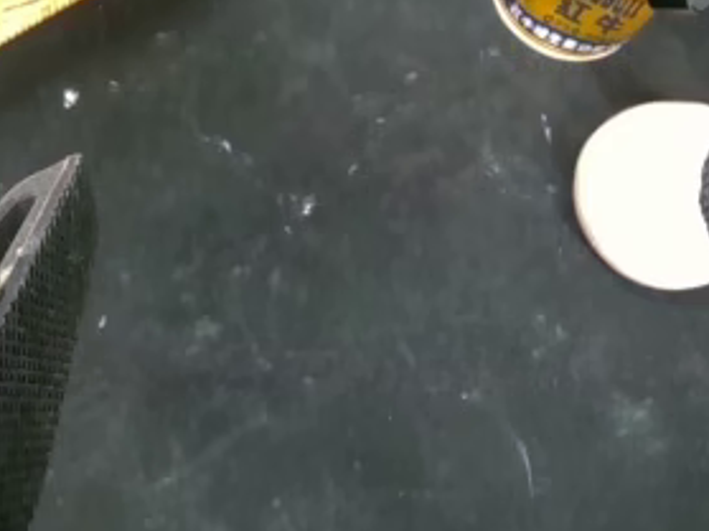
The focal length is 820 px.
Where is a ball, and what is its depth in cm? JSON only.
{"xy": [649, 199], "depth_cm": 29.7}
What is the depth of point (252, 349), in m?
0.274
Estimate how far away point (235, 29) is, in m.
0.311
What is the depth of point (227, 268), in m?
0.281
